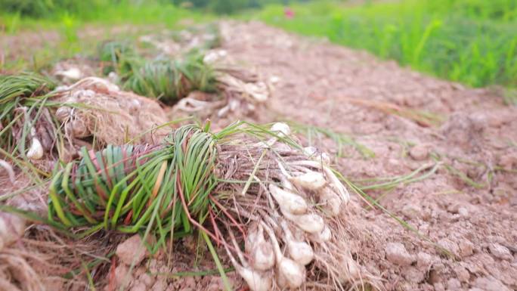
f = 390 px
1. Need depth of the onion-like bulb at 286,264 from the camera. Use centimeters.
The camera is 30.9 centimeters from the onion-like bulb at 286,264.
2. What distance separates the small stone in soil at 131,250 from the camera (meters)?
Depth: 0.335 meters.
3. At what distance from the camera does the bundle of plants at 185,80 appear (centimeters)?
It's about 63.8 centimeters away.
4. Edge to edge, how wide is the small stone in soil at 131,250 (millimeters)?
Approximately 25 millimeters.
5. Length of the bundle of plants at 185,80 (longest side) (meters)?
It comes to about 0.278 meters.
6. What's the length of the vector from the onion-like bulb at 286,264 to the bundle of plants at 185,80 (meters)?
~0.409 meters
